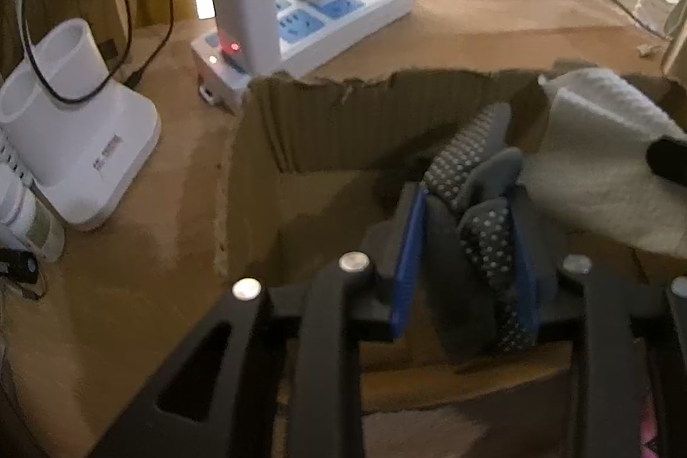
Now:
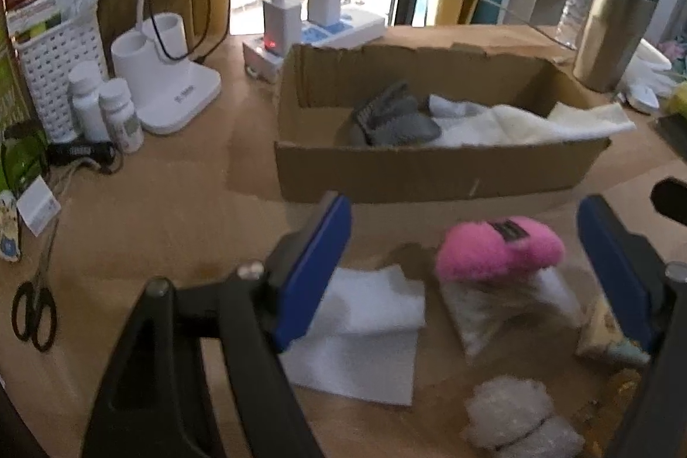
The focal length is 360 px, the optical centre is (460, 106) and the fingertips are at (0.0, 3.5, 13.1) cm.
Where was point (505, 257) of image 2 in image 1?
out of view
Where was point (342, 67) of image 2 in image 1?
[350, 111]
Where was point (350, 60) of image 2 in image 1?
[367, 97]
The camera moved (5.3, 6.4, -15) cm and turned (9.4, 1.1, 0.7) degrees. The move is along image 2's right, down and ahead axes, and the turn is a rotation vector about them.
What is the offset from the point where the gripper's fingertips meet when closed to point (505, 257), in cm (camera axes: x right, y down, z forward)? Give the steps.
In image 1: out of view, so can't triangulate
Depth ≈ 17.8 cm
Right of the camera ≈ 2.4 cm
Down from the camera ≈ 8.0 cm
Offset = (right, down, depth) − fingertips = (2.4, 8.0, 17.8) − (0.0, 3.5, 13.1) = (2.4, 4.5, 4.7) cm
If I closed now, would that point be between the fingertips? no
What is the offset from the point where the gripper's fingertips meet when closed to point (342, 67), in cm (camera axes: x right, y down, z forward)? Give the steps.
In image 1: (350, 111)
Lens distortion: small
With the camera's turn undone = (350, 111) rotated by (-9.4, -1.1, -0.7) degrees = (341, 172)
Disparity in y = 172 − 67 = 105 px
Pixels from centre = 172 − 106 = 66 px
Depth = (focal length × move down − pixels from centre × move ahead) ÷ disparity = (360 × 6.4 − 66 × (-15)) ÷ 105 = (2304 − (-990)) ÷ 105 = 3294 ÷ 105 = 31.4 cm
Right of the camera ≈ -10.7 cm
Down from the camera ≈ -3.6 cm
Offset = (right, down, depth) − fingertips = (-10.7, -3.6, 31.4) − (0.0, 3.5, 13.1) = (-10.7, -7.1, 18.3) cm
If I closed now, would that point be between the fingertips? no
